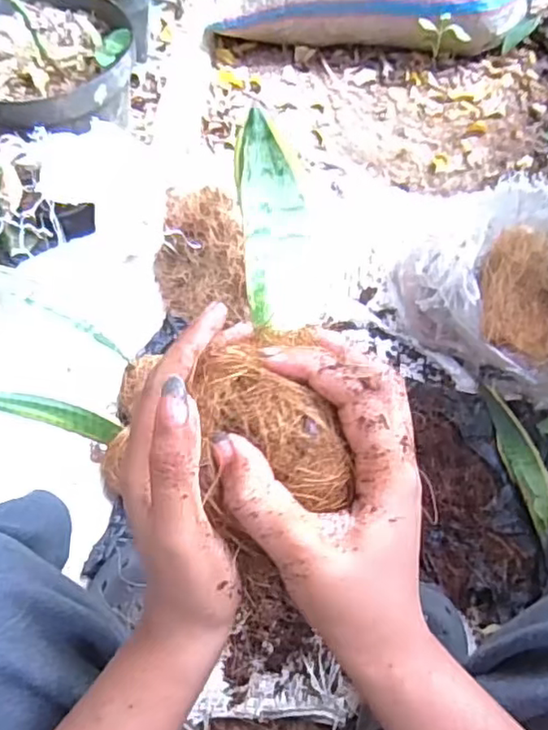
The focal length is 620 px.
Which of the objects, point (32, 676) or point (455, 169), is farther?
point (455, 169)

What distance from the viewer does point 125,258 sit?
88.6cm

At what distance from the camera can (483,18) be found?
1.230m

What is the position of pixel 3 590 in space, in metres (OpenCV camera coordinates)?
(-0.138, 0.115, 0.299)

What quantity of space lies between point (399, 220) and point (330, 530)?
2.917 feet

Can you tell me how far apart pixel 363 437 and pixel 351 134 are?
1029mm

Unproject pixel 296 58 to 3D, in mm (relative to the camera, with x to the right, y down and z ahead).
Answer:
(40, -591, 1290)

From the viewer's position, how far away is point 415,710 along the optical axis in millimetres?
244

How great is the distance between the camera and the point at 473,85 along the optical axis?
126.1 centimetres

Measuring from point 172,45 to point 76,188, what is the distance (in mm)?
517

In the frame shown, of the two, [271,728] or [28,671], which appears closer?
[28,671]

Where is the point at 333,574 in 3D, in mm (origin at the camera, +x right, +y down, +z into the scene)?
(23, 83, 239)

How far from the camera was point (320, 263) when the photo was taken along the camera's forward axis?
3.387 feet

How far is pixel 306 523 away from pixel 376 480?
0.035 meters

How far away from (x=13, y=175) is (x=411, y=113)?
0.738 meters

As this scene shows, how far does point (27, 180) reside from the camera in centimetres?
86.3

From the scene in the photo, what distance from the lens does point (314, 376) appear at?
0.256 meters

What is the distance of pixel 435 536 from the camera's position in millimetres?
805

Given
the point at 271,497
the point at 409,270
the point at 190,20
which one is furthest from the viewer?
the point at 190,20

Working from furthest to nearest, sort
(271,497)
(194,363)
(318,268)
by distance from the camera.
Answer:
(318,268)
(194,363)
(271,497)

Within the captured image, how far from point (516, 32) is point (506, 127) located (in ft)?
0.726

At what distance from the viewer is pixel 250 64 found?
127.0 cm
